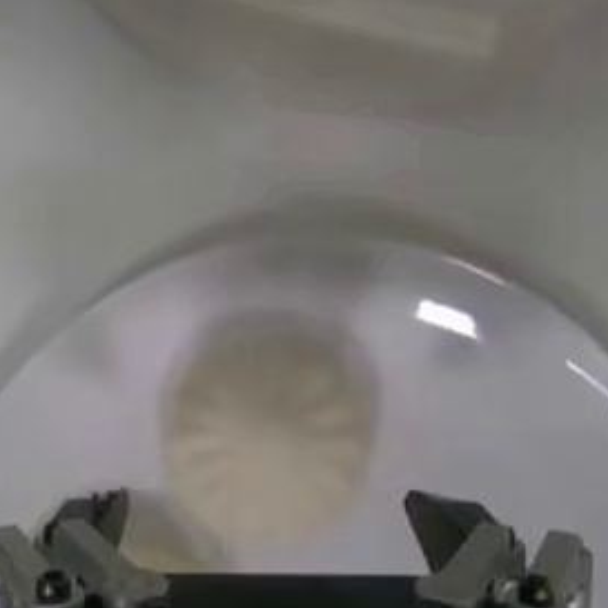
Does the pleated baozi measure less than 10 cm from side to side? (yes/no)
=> Yes.
